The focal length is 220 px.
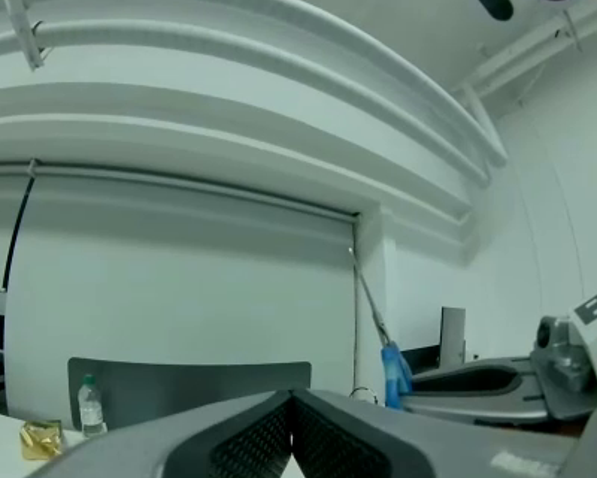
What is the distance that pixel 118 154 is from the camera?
0.83 m

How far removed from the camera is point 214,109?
0.95 metres

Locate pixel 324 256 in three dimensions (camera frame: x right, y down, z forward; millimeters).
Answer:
(148, 95, 1264)

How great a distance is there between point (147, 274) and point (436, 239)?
1810 mm

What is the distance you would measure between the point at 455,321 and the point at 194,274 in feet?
4.30

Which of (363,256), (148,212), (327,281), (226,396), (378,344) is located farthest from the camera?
(363,256)

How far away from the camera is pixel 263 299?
3.387ft

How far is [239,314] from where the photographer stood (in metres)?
0.96

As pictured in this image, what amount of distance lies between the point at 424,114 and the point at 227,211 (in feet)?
5.22

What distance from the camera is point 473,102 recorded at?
146.9 cm

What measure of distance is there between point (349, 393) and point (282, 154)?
4.352ft

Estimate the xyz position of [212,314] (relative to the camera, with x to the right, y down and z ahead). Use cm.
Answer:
(-38.1, 32.4, 91.3)

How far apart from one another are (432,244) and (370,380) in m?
1.03

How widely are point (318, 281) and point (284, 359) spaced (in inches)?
17.59

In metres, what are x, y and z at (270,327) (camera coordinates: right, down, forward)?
(-0.132, 0.419, 1.002)

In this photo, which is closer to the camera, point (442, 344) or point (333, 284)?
point (442, 344)

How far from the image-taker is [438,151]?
1.16 m

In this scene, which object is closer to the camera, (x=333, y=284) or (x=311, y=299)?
(x=311, y=299)

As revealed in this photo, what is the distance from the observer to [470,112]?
4.872 feet

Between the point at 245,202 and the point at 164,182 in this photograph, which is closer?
the point at 164,182

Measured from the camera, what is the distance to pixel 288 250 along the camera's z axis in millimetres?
1177

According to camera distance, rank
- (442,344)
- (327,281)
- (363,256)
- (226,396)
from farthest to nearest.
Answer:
(363,256) → (327,281) → (442,344) → (226,396)

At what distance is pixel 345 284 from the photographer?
1.26m
